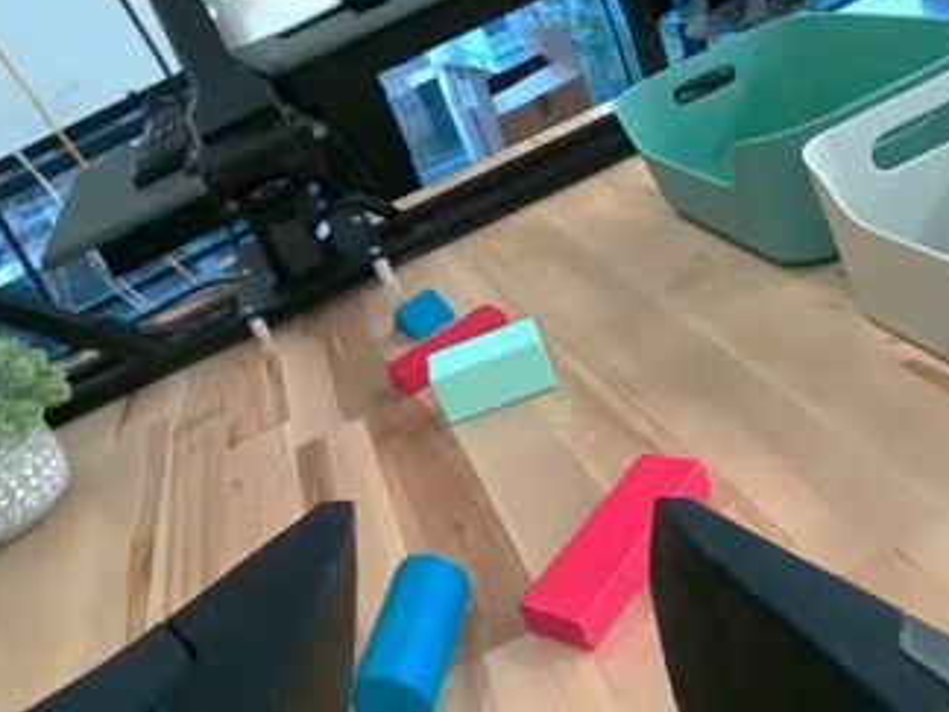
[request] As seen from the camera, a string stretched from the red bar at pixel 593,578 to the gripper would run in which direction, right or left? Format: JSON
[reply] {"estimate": "left"}
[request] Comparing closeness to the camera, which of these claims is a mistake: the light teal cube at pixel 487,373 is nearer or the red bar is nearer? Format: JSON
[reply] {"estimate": "the light teal cube is nearer"}
